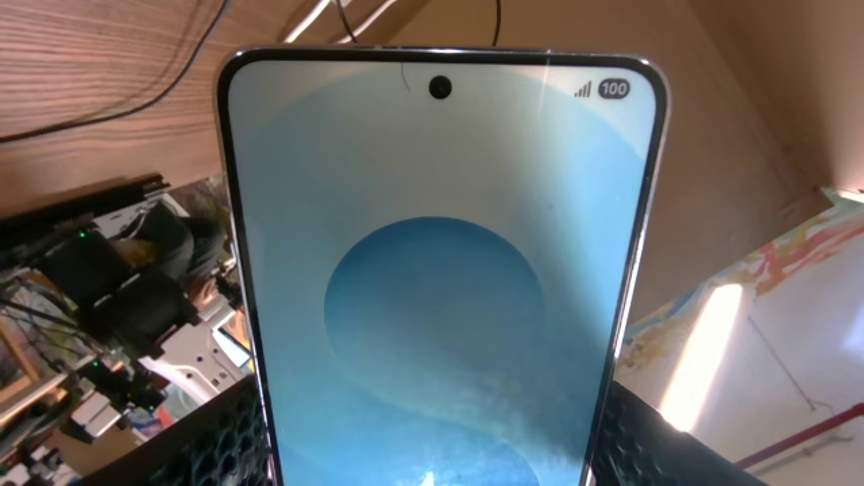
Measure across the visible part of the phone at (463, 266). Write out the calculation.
Actual size: about 7.1 cm
Endpoints: (240, 266), (636, 266)
Apparent size = 636 - 240 = 396 px
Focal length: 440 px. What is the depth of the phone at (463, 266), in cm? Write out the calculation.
Depth = focal length * actual size / apparent size = 440 * 7.1 / 396 = 7.9 cm
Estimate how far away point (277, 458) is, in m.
0.093
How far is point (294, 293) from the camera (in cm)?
8.0
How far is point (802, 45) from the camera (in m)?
0.588
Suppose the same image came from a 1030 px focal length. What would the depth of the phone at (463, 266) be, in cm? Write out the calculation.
Depth = focal length * actual size / apparent size = 1030 * 7.1 / 396 = 18.5 cm
